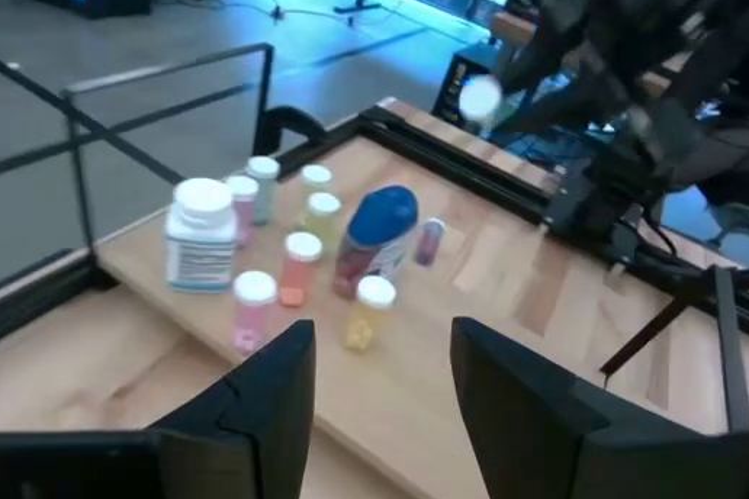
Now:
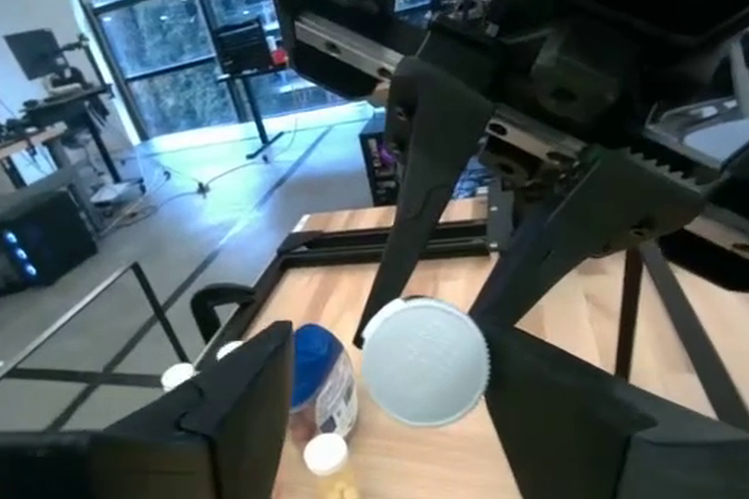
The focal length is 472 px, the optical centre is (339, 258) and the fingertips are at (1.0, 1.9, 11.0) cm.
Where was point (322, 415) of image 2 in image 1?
[375, 264]
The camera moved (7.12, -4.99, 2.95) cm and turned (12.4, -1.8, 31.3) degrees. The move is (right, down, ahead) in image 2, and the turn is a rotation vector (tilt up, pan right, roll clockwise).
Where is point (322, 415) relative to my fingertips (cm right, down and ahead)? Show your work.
Match in image 1: (375, 264)
Lens distortion: small
Corrected for the turn = (375, 264) rotated by (-12.4, 1.8, -31.3) degrees = (416, 339)
Shift in x = 416 − 322 = 94 px
Pixels from centre = 416 − 339 = 77 px
Depth = (focal length × move right − pixels from centre × move ahead) ÷ shift = (472 × 7.12 − 77 × 2.95) ÷ 94 = (3360.64 − 227.15) ÷ 94 = 3133.49 ÷ 94 = 33.3 cm
Right of the camera = (x − centre x) × depth ÷ focal length = (322 − 339) × 33.3 ÷ 472 = -1.2 cm
Down from the camera = (y − centre y) × depth ÷ focal length = (415 − 258) × 33.3 ÷ 472 = 11.1 cm
From the fingertips = (right, down, depth) − fingertips = (-1.2, 11.1, 33.3) − (1.0, 1.9, 11.0) = (-2.2, 9.2, 22.3) cm
Between the fingers? no
